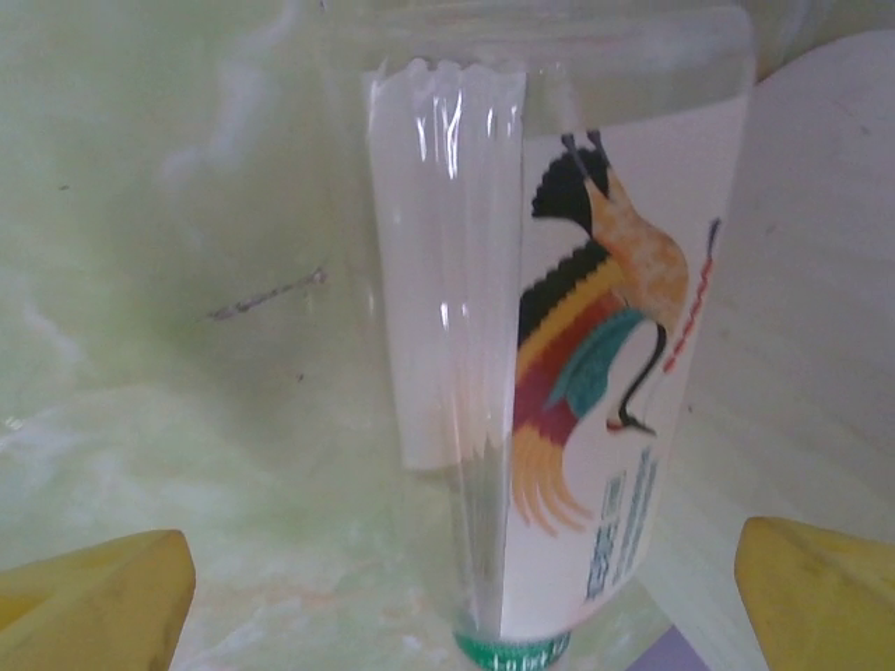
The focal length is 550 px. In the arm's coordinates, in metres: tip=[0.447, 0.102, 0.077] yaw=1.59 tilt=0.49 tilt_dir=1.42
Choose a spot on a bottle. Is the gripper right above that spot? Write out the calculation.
Bottle: pixel (536, 164)
Going straight down, the gripper lands at: (346, 375)
Offset right in the picture ≈ 0.009 m
Offset up in the picture ≈ 0.064 m
Picture right, in the arm's axes = (cos(yaw), sin(yaw)) = (cos(1.59), sin(1.59)) = (-0.019, 1.000)
Picture up, in the arm's axes = (-sin(yaw), cos(yaw)) = (-1.000, -0.019)
Move = offset right × picture right + offset up × picture up = 0.009 × (-0.019, 1.000) + 0.064 × (-1.000, -0.019) = (-0.064, 0.008) m
Goal = tip + move = (0.447, 0.102) + (-0.064, 0.008) = (0.383, 0.110) m
Length of the move = √((-0.064)² + 0.008²) = 0.064 m
Lined up (within 0.02 m)? 0.064 ≥ 0.02, so no
